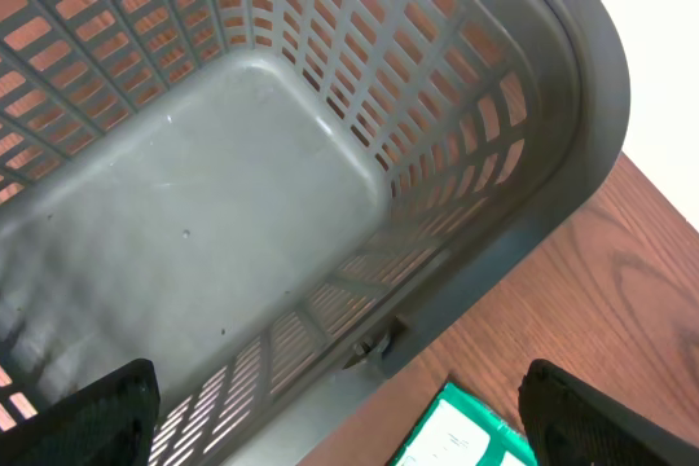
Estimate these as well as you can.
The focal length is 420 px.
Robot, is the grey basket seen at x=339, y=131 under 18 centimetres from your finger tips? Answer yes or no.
No.
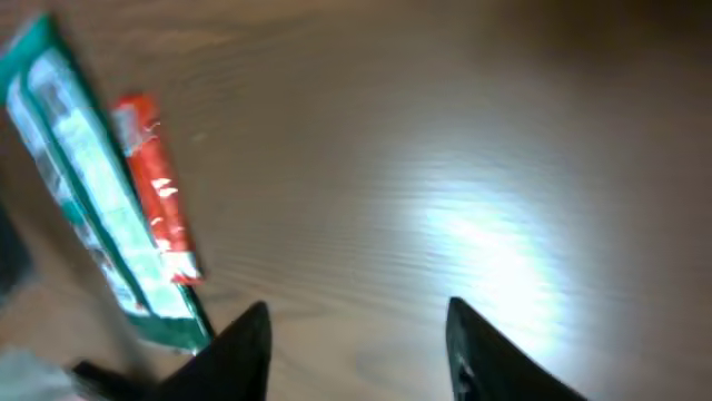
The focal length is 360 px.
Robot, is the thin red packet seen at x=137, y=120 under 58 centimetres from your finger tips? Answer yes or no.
Yes.
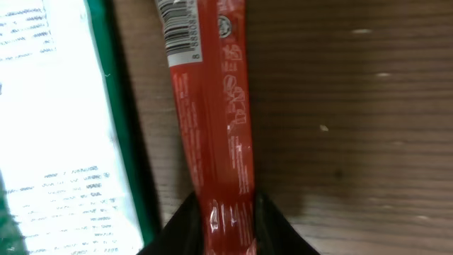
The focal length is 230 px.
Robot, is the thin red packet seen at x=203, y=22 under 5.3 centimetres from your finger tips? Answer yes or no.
No.
